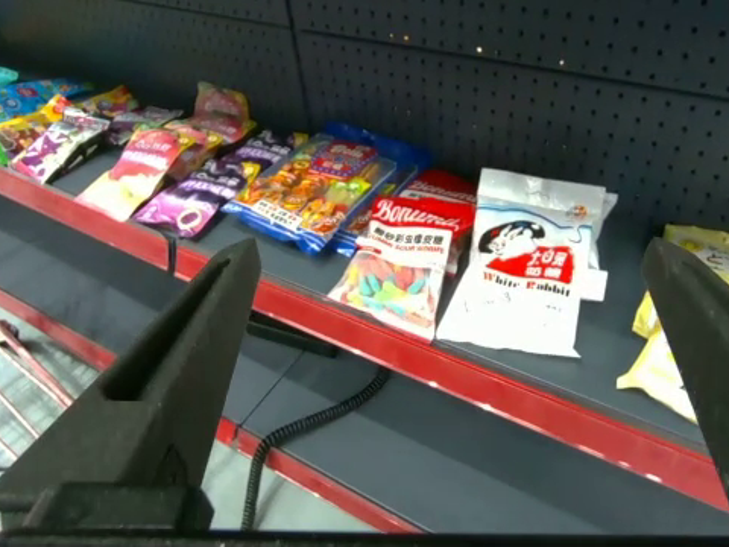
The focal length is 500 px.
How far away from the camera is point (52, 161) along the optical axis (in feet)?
2.66

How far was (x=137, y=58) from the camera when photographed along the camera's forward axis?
0.97m

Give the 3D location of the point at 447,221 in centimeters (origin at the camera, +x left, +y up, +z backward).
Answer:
(-9.6, 5.9, -56.6)

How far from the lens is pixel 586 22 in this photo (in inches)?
20.08

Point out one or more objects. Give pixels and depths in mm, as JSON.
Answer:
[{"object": "candy bags", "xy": [524, 260], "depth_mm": 519}]

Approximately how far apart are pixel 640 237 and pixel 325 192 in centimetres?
40.5

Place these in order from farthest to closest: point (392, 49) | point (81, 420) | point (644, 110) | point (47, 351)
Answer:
1. point (47, 351)
2. point (392, 49)
3. point (644, 110)
4. point (81, 420)

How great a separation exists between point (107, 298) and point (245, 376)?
0.43 m

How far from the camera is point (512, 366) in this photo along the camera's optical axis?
477 millimetres

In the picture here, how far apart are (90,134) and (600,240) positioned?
0.79 m

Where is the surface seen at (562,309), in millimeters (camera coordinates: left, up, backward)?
(-201, -37, -488)

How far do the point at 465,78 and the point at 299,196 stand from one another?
26.0 cm

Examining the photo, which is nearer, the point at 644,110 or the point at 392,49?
the point at 644,110

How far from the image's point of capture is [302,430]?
89.4 cm

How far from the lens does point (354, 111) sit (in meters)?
0.76

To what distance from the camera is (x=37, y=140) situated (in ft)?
2.78

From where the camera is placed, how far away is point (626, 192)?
604 mm

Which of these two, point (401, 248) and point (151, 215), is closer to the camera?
point (401, 248)
